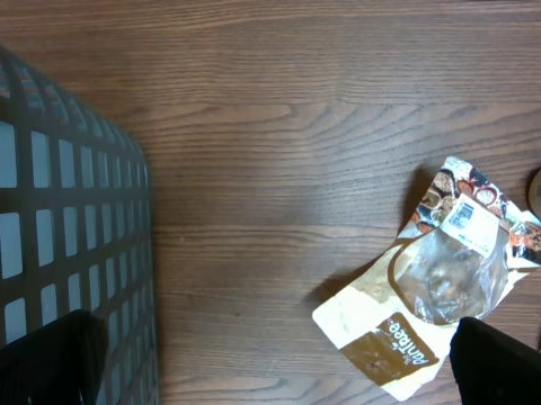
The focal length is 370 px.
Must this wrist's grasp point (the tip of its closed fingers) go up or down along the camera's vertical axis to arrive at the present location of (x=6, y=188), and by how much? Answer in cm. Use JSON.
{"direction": "up", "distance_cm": 3.9}

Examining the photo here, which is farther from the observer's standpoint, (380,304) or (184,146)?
(184,146)

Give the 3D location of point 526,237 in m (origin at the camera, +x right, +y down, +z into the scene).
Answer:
(0.247, 0.034, 0.346)

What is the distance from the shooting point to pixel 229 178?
1.246ft

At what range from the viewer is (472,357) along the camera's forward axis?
0.086 meters

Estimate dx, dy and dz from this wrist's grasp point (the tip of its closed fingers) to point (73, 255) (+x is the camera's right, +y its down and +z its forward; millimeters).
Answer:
(-102, -6, 94)

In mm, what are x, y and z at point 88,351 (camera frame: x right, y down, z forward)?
(-46, 37, 92)

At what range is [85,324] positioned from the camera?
9.0 cm

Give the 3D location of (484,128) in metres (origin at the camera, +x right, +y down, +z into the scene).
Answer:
(0.215, -0.074, 0.363)

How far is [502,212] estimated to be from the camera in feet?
1.084

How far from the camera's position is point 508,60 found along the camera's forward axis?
35.9cm

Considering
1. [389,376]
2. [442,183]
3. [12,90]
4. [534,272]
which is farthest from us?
[534,272]

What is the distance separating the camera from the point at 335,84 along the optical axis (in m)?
0.370

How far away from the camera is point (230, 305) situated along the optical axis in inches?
15.15

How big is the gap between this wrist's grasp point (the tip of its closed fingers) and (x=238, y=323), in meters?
0.306

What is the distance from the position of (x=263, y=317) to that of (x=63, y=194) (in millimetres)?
255

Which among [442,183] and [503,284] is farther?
[503,284]

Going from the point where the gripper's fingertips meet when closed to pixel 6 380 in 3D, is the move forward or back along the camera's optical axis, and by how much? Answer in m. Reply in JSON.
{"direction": "back", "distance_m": 0.031}

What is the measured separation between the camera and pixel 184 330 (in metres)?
0.389

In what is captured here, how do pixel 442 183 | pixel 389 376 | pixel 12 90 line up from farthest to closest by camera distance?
pixel 389 376 → pixel 442 183 → pixel 12 90

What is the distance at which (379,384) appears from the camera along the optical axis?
351 millimetres

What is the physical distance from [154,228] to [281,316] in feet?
0.529

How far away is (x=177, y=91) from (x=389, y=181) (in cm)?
23.6

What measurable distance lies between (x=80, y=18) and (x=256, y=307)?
35.5 centimetres

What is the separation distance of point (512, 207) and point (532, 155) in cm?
7.2

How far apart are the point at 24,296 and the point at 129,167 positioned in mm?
172
